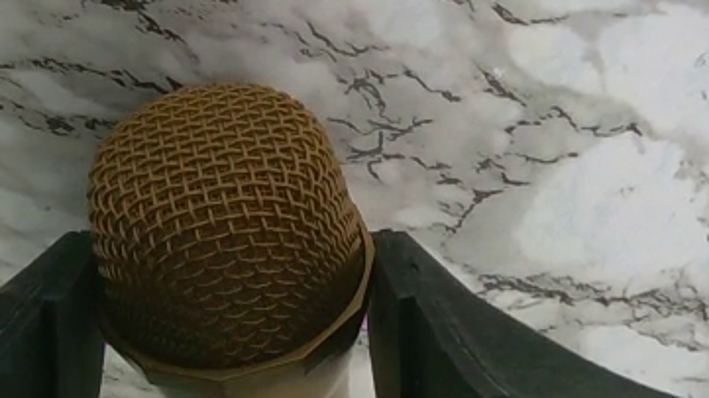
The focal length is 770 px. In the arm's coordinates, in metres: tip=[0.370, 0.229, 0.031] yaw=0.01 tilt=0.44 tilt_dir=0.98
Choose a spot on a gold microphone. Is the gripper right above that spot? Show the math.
Gold microphone: at (226, 220)
Going straight down, the gripper lands at: (240, 247)
Gap right in the picture ≈ -0.007 m
Gap up in the picture ≈ 0.024 m
Picture right, in the arm's axes = (cos(yaw), sin(yaw)) = (cos(0.01), sin(0.01)) = (1.000, 0.010)
Picture up, in the arm's axes = (-sin(yaw), cos(yaw)) = (-0.010, 1.000)
Move = gap right × picture right + gap up × picture up = -0.007 × (1.000, 0.010) + 0.024 × (-0.010, 1.000) = (-0.007, 0.024) m
New position = tip + move = (0.370, 0.229) + (-0.007, 0.024) = (0.363, 0.253) m
Length of the move = √((-0.007)² + 0.024²) = 0.025 m
Lined up (within 0.02 m)? 0.025 ≥ 0.02, so no
